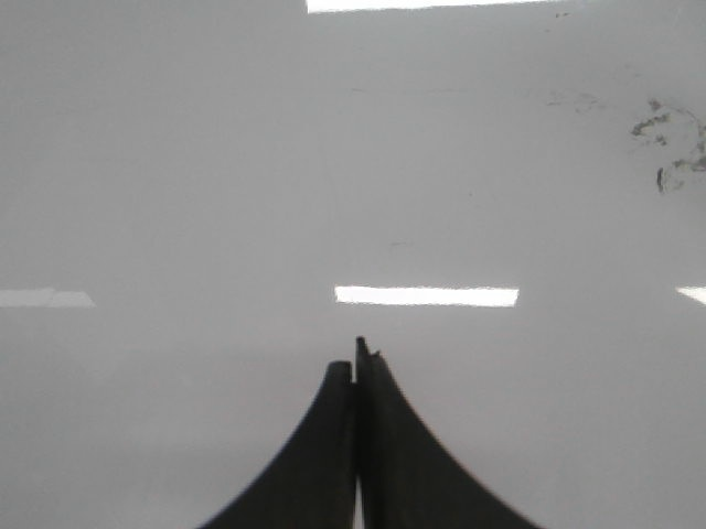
Input: How far does the bare whiteboard at (167, 197) lie from the point of view of this shot? Answer in cm.
Output: 34.4
Input: From where this photo was taken, how far away is the spot at (663, 207)? Answer in cm.
Output: 32.6
Input: How far is the spot at (62, 407) from the bare whiteboard at (167, 197)? Answer in cm.
Output: 14.0
